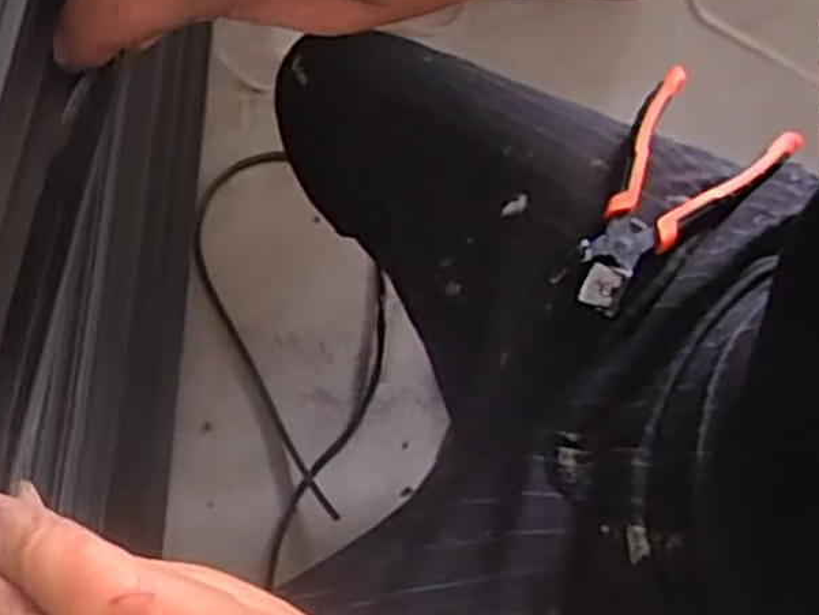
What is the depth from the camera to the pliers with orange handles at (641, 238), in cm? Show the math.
Opposite edges: (590, 308), (790, 131)
Physical size across the view ≈ 16.0 cm
Apparent size = √((790 - 590)² + (308 - 131)²) = 267 px
Focal length ≈ 920 px
Distance from the camera = focal length × physical size / apparent size = 920 × 16.0 / 267 = 55.1 cm
